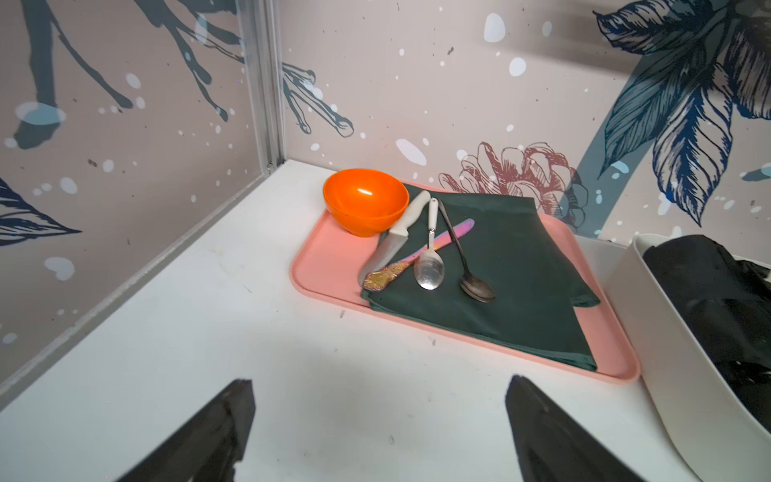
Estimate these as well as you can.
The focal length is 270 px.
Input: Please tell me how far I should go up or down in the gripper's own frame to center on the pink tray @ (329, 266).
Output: 0.090 m down.
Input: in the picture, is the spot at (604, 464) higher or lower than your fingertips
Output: Lower.
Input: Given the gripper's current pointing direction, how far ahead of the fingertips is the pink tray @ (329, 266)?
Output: 0.213 m.
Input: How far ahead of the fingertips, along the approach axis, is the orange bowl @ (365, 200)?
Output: 0.299 m.
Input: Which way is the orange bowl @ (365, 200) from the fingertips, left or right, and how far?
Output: 0.022 m to the left.
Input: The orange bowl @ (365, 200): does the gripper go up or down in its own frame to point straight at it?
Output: Down.
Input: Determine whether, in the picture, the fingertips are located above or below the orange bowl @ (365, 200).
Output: Below.
